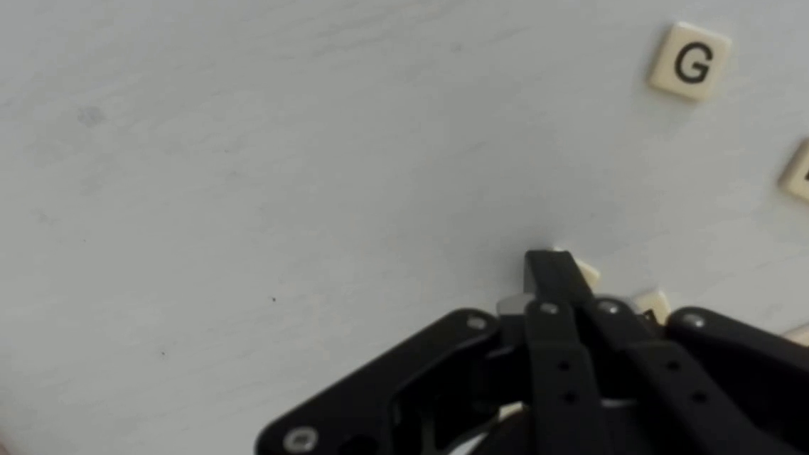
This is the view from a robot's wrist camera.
required jaw opening for the tile at pixel (x=687, y=71): 2 cm
the tile at pixel (x=687, y=71) z distance from camera: 15 cm
